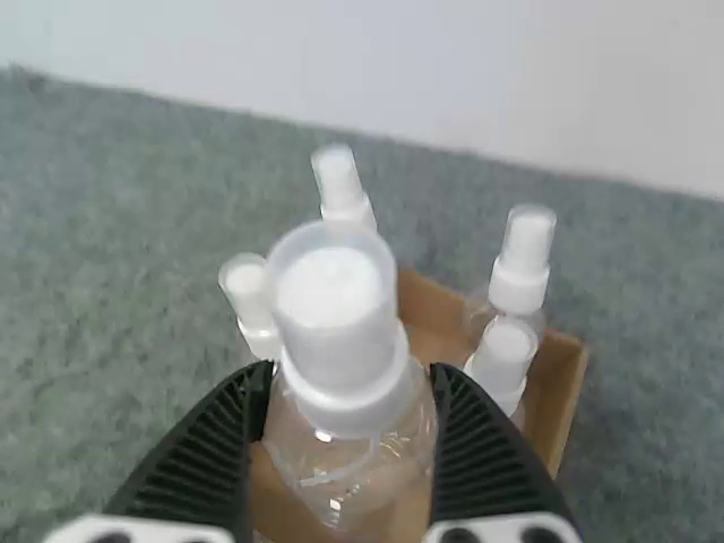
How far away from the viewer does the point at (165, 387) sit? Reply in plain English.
Somewhere near 37.5 centimeters.
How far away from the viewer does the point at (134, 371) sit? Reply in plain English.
Somewhere near 38.3 centimeters.
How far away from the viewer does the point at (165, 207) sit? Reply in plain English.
Somewhere near 49.1 centimeters.
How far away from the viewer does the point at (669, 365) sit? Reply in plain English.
Somewhere near 39.9 centimeters.
